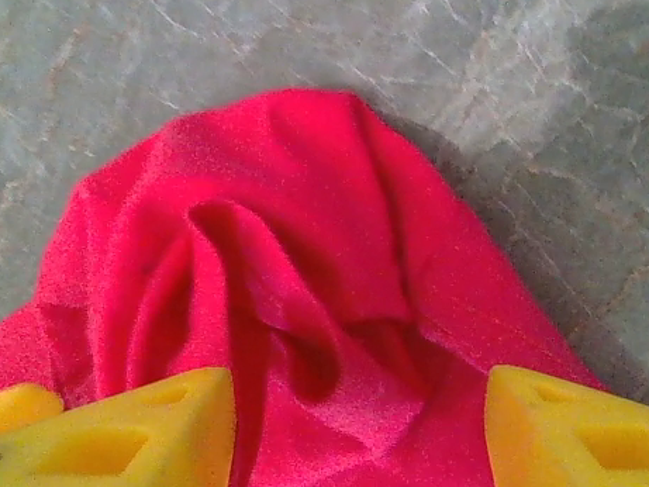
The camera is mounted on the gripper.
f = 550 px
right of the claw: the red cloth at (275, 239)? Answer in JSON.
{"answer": false}

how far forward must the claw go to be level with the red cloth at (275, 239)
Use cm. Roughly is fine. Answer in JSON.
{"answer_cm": 3}

